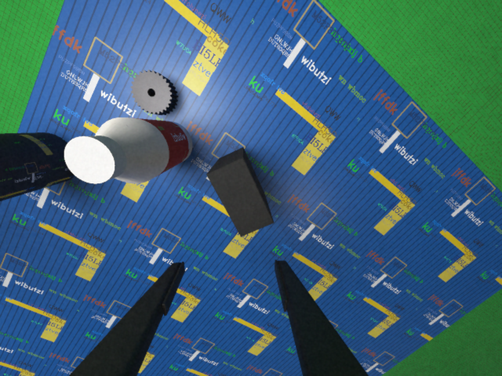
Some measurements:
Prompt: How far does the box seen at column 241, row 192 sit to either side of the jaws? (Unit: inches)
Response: right: 0.3

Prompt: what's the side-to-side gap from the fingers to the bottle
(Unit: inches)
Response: left: 2.8

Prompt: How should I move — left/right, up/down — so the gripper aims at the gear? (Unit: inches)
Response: left: 3.9, up: 5.3

